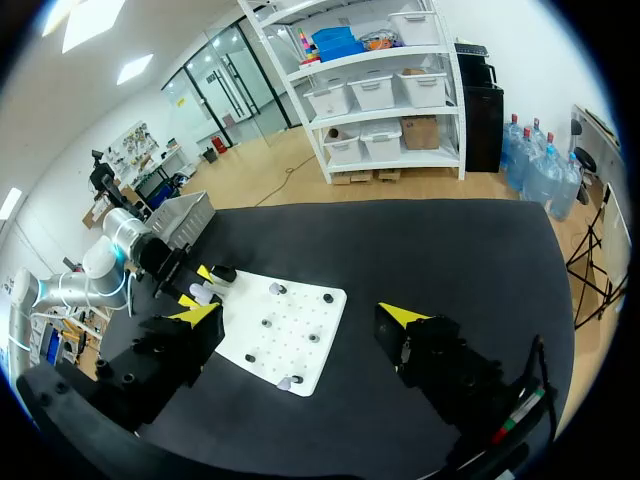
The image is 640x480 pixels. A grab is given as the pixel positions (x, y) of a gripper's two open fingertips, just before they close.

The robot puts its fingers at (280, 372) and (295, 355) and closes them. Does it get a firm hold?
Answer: No

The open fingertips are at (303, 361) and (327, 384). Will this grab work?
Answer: No

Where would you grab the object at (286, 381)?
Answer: [[278, 401], [305, 366]]

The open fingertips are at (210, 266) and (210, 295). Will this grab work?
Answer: No

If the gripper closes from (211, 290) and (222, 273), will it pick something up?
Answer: No

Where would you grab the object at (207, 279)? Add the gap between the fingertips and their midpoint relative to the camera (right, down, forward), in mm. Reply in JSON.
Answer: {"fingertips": [[206, 287], [217, 270]], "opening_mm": 42, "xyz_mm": [-188, 91, 383]}

